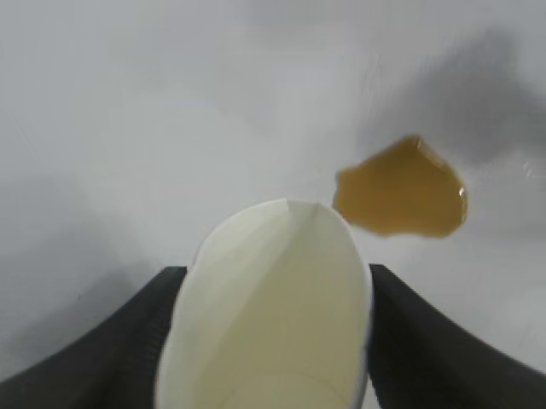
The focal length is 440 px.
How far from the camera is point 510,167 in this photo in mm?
285

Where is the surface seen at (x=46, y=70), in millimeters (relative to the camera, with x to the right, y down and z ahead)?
(-142, -75, 272)

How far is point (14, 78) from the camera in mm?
273

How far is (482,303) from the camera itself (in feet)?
0.955

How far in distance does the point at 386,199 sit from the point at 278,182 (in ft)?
0.226

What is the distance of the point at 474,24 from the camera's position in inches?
10.76

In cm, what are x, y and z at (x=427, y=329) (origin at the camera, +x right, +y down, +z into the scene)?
(2.9, 2.6, 8.5)

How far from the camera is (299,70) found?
0.901 ft

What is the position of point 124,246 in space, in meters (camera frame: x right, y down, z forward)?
(-0.099, 0.035, 0.287)

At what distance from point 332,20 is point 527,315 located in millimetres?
228

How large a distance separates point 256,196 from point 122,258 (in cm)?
9.7

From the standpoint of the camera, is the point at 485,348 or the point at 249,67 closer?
the point at 485,348

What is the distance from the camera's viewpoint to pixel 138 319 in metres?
0.090

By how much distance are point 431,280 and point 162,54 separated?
0.224 m

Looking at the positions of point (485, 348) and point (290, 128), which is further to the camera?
point (290, 128)

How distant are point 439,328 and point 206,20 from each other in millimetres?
239

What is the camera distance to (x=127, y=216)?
0.933 ft

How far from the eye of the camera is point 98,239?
28.6 cm

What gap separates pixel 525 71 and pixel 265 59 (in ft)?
0.532

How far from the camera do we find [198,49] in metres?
0.273
